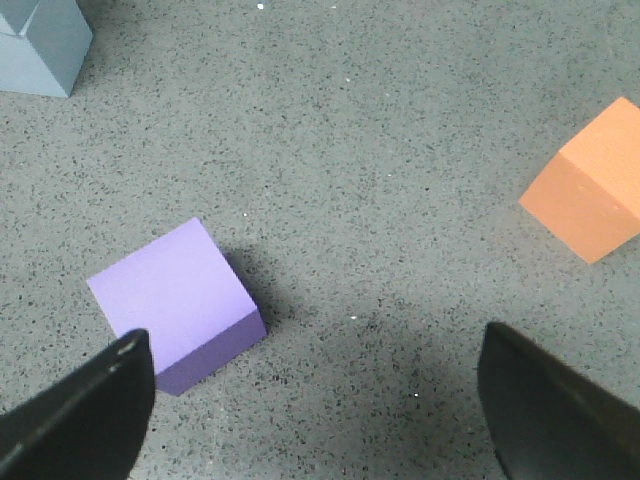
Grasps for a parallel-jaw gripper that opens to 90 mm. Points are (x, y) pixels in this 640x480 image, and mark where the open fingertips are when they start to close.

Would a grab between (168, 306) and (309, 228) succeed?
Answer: No

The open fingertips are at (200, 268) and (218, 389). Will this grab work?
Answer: No

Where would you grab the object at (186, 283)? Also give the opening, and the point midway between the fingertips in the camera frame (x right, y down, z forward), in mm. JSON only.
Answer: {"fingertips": [[114, 356], [252, 269]], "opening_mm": 83, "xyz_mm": [-70, 45, 266]}

